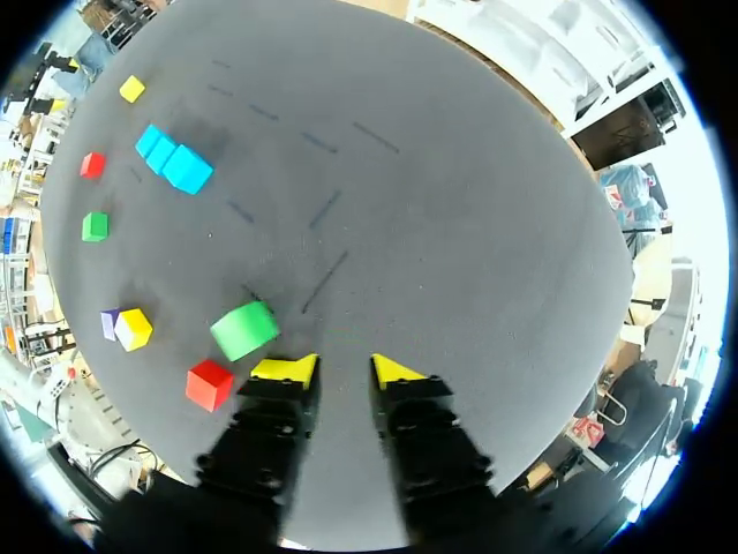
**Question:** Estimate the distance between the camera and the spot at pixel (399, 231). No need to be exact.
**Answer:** approx. 0.18m

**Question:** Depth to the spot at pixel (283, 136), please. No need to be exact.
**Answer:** approx. 0.18m

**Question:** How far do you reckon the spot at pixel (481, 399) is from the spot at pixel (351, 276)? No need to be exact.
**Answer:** approx. 0.17m

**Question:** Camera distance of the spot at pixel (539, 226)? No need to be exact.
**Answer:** approx. 0.18m

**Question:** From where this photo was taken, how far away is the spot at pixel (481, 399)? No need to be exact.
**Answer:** approx. 0.18m

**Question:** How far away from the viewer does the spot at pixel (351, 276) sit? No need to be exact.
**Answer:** approx. 0.18m

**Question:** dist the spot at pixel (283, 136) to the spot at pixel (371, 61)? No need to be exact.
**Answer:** approx. 0.12m

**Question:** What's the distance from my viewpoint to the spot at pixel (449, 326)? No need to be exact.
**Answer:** approx. 0.18m

